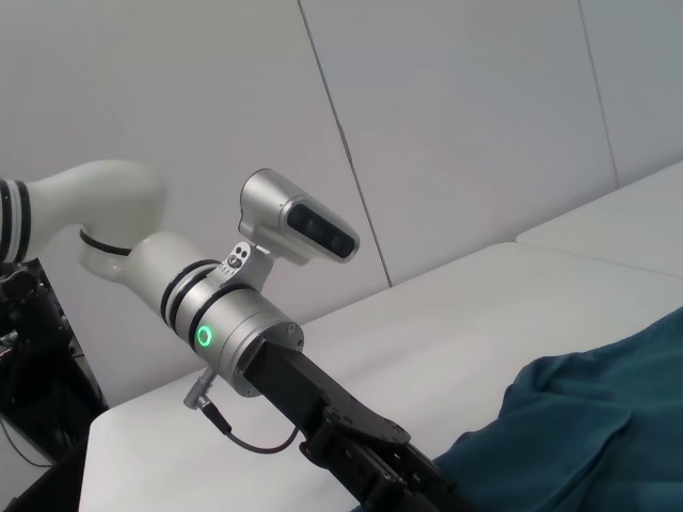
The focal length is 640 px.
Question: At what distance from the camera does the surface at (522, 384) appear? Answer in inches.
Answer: That's 19.3in.

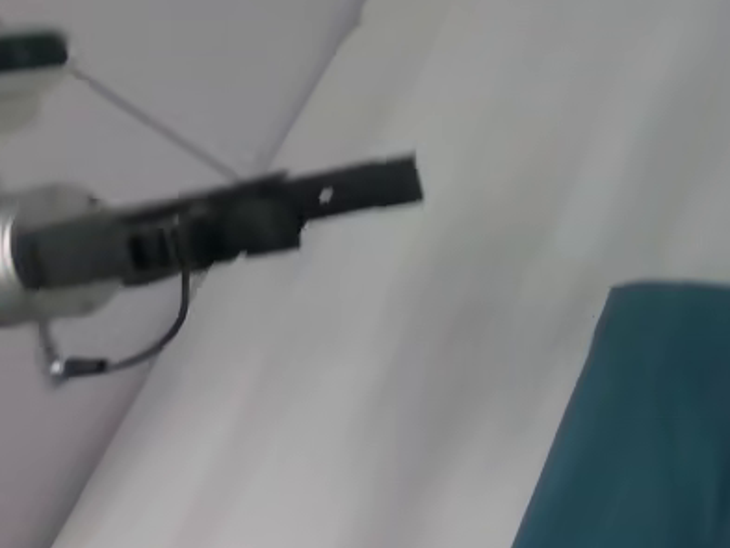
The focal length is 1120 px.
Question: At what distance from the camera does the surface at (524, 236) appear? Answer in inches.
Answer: That's 21.9in.

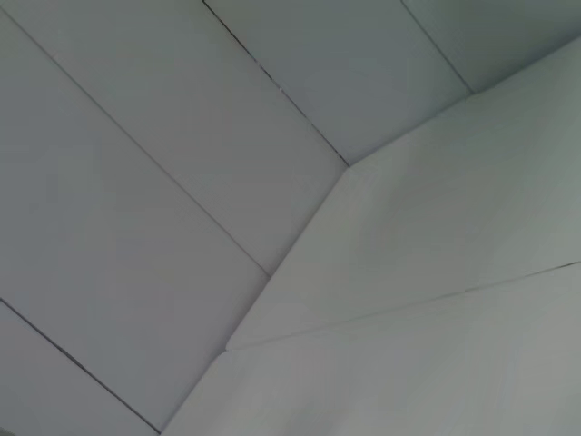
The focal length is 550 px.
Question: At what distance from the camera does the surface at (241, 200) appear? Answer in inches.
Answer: That's 46.8in.

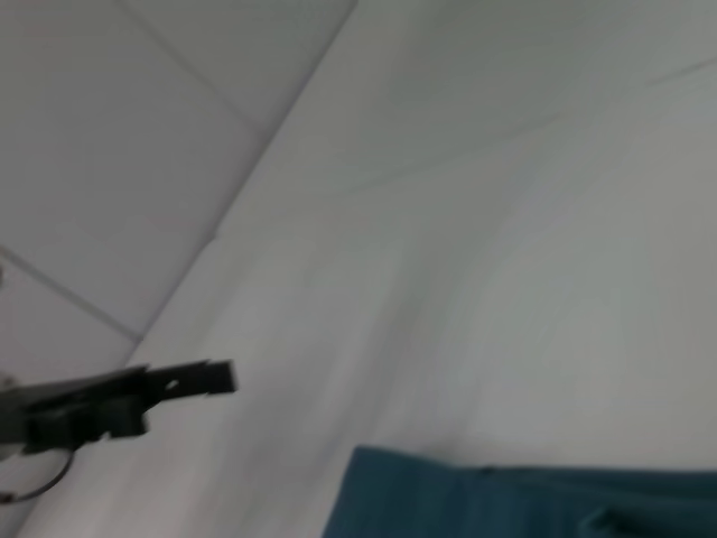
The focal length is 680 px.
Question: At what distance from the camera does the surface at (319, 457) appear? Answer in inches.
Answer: That's 18.2in.

